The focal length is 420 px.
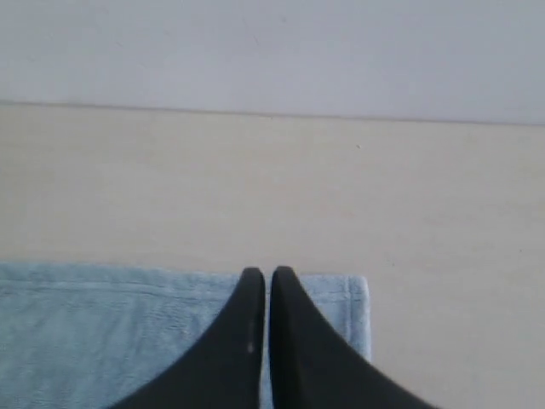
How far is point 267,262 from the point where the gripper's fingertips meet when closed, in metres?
0.265

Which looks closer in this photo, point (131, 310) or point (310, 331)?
point (310, 331)

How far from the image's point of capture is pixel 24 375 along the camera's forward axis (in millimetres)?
352

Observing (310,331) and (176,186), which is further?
(176,186)

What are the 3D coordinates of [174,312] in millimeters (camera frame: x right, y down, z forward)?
(-85, 110, 368)

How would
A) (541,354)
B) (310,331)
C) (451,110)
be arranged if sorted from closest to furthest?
(310,331), (541,354), (451,110)

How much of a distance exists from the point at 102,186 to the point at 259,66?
0.651 ft

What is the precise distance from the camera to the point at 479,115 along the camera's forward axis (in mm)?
421

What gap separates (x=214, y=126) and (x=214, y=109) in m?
0.019

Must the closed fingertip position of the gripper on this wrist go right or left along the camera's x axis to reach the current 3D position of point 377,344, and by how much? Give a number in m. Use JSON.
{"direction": "right", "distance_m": 0.088}

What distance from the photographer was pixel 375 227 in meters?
0.392

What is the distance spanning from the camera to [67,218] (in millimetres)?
412

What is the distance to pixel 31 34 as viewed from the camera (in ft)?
1.179

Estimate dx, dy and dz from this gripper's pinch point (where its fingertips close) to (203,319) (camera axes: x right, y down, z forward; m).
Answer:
(-0.058, 0.083, 0.244)

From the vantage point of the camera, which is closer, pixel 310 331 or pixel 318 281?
pixel 310 331

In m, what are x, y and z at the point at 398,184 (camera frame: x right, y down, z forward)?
(0.123, -0.002, 0.408)

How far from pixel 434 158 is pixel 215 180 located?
0.719 feet

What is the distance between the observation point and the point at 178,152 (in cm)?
43.8

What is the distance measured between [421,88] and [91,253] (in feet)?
1.120

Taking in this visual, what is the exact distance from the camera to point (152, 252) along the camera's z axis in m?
0.392

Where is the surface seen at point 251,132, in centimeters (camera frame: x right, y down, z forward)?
(-2.1, -5.7, 44.3)

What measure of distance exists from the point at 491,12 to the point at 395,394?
31.1 centimetres

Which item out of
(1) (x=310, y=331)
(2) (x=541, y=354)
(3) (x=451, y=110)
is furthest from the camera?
(3) (x=451, y=110)

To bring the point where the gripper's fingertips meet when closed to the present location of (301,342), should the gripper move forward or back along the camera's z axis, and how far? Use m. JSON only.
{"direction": "back", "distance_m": 0.041}

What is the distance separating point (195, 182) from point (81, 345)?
174 mm

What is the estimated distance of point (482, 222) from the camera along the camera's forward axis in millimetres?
388

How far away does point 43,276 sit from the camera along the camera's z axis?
38.7 centimetres
